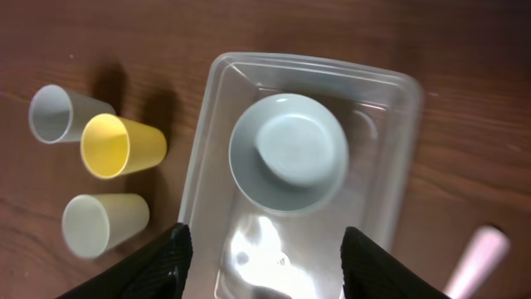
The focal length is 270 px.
Pushed sideways the long way to the frame's border, which border does the yellow cup at pixel x=119, y=154 hit, right or left?
=> right
Sweeping your gaze up the frame from its lower edge, which would you notice first, the pale round plastic cup at pixel x=104, y=217 or the yellow cup at pixel x=119, y=154?
=> the pale round plastic cup
If the gripper moved right, as seen from its wrist camera, would that carry it toward the pale round plastic cup at pixel x=104, y=217?
=> no
